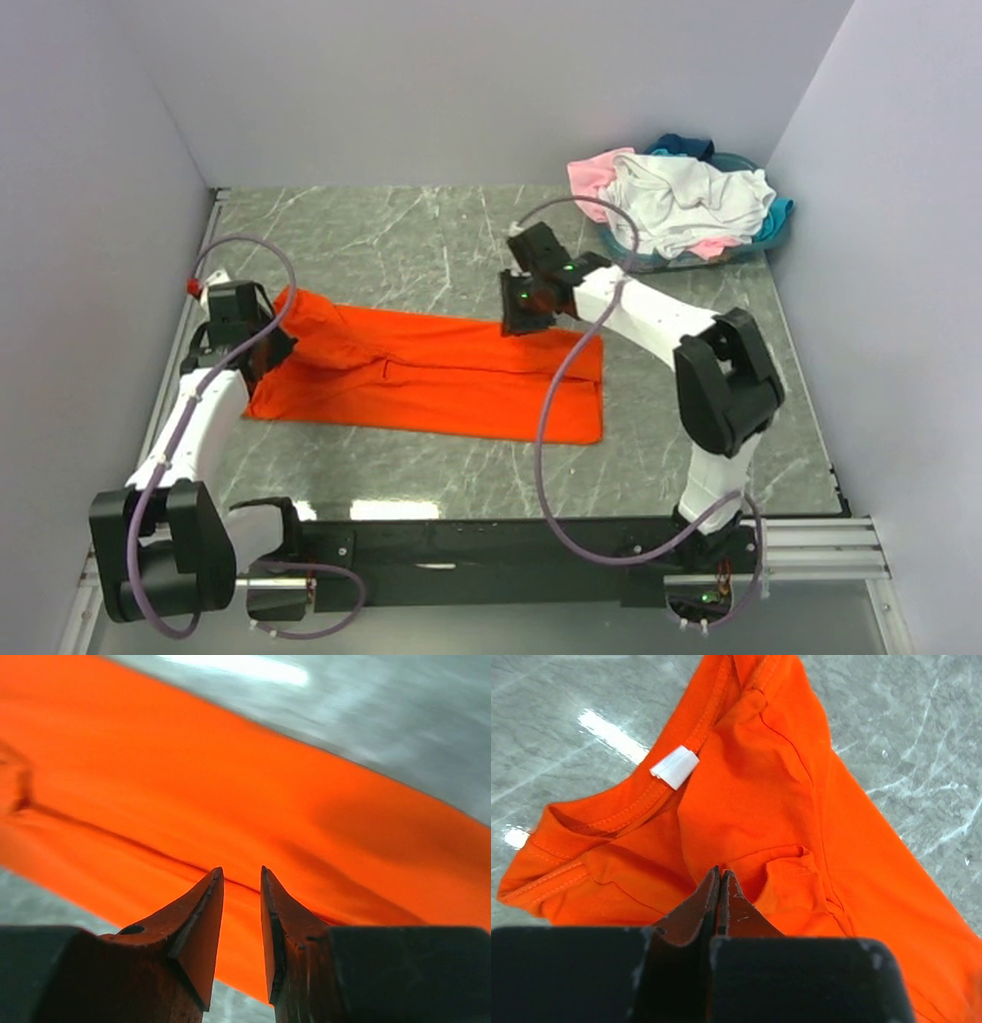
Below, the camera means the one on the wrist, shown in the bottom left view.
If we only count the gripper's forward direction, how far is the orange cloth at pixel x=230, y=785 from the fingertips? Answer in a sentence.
The remaining forward travel before the fingers are even with the orange cloth at pixel x=230, y=785 is 2.9 inches.
